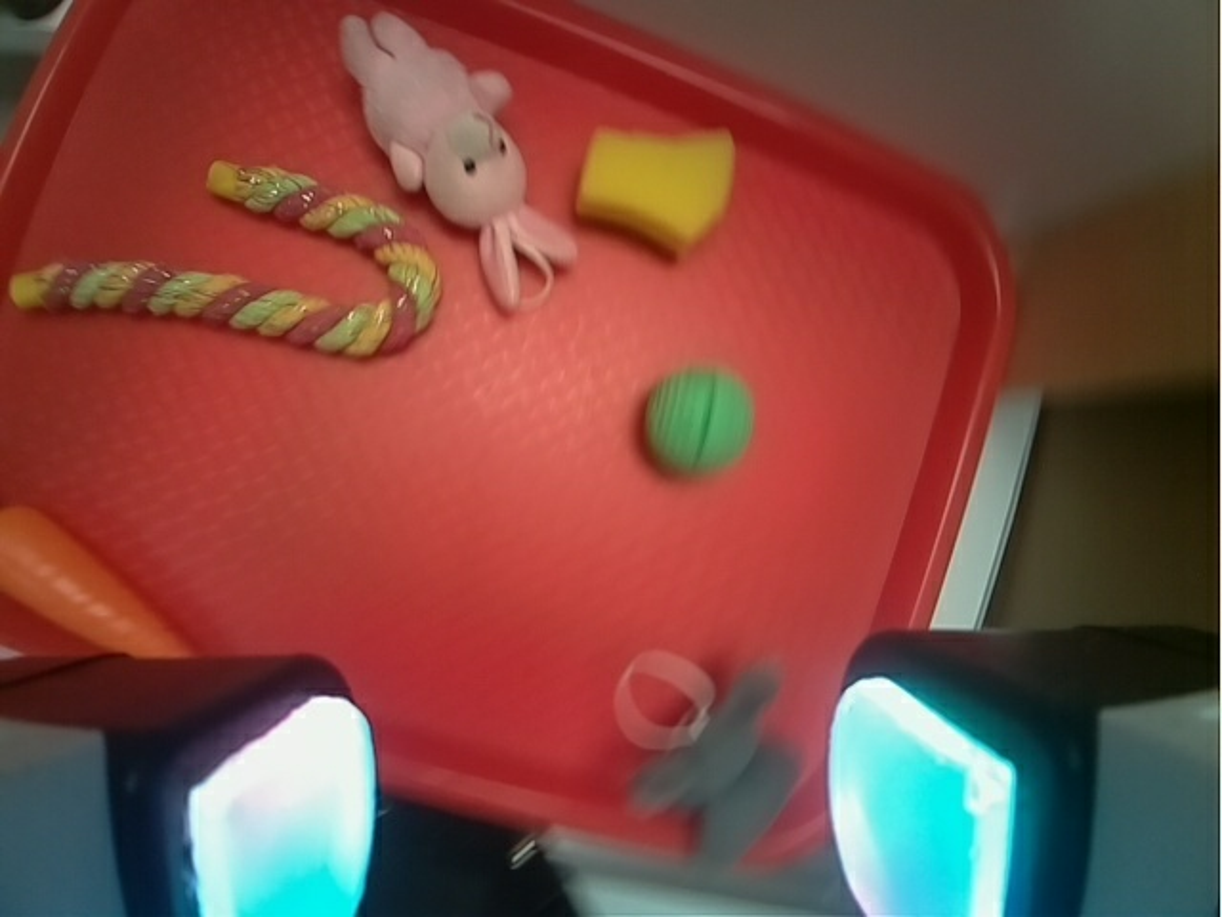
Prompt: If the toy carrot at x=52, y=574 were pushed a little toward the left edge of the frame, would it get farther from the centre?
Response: yes

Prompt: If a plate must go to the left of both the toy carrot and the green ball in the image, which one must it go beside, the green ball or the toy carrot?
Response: the toy carrot

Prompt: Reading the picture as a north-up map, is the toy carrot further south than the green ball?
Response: yes

